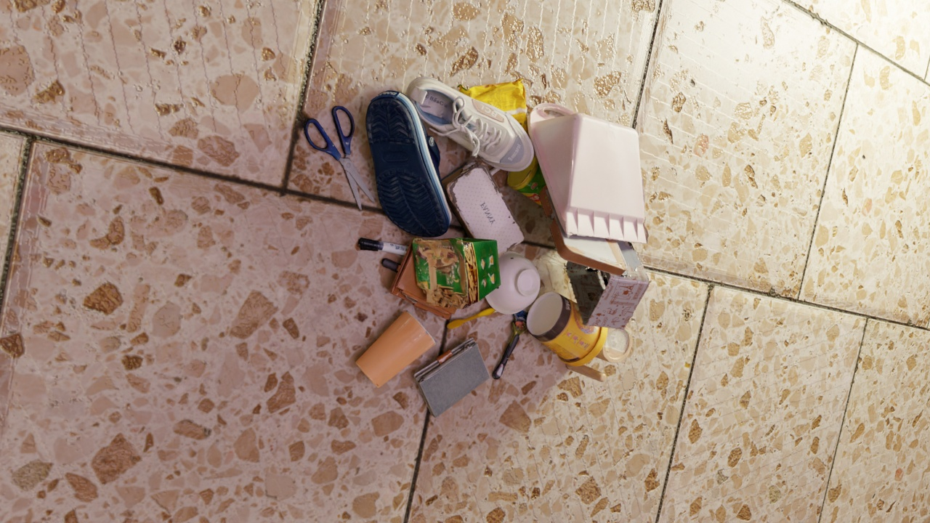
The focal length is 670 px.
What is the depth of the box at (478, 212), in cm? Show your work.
Opposite edges: (457, 168), (504, 252)
Physical span across the view ~ 16.8 cm
Span in the image = sqrt((504 - 457)**2 + (252 - 168)**2) = 96 px
Distance from the camera = focal length * physical span / span in the image = 670 * 16.8 / 96 = 117.2 cm
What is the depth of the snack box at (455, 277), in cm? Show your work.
Opposite edges: (414, 272), (499, 272)
Physical span across the view ~ 14.0 cm
Span in the image = 499 - 414 = 85 px
Distance from the camera = focal length * physical span / span in the image = 670 * 14.0 / 85 = 110.4 cm
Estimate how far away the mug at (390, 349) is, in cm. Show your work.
Opposite edges: (366, 376), (422, 324)
Physical span across the view ~ 12.8 cm
Span in the image = sqrt((422 - 366)**2 + (376 - 324)**2) = 76 px
Distance from the camera = focal length * physical span / span in the image = 670 * 12.8 / 76 = 112.8 cm
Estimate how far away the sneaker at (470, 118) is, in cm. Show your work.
Opposite edges: (406, 88), (533, 158)
Physical span across the view ~ 23.7 cm
Span in the image = sqrt((533 - 406)**2 + (158 - 88)**2) = 145 px
Distance from the camera = focal length * physical span / span in the image = 670 * 23.7 / 145 = 109.5 cm
